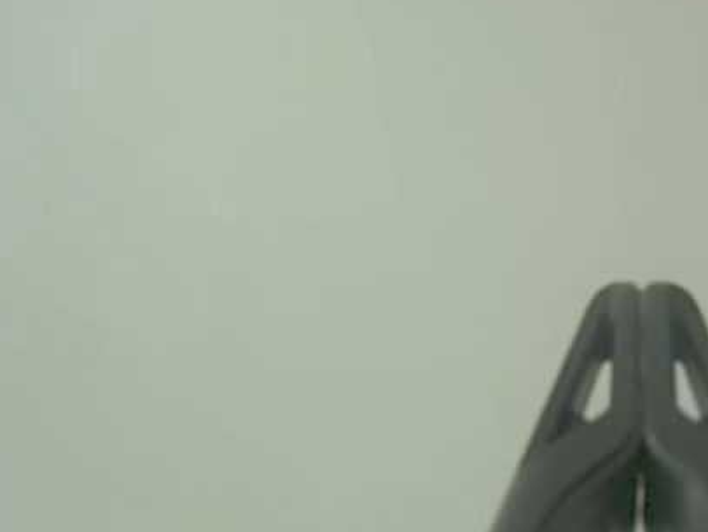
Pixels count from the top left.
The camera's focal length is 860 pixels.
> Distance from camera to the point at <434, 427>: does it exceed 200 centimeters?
No
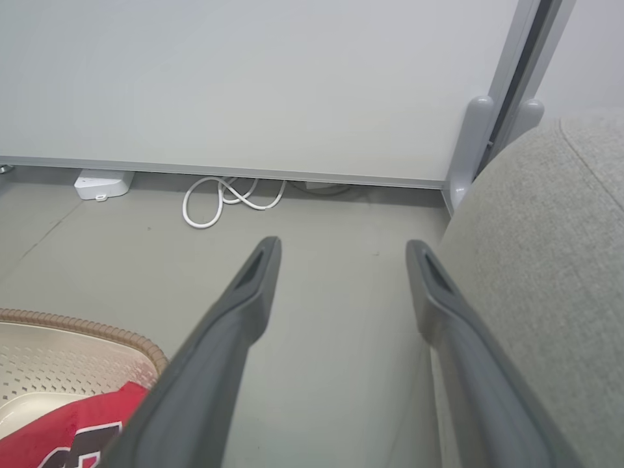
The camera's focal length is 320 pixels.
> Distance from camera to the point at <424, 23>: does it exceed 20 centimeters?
Yes
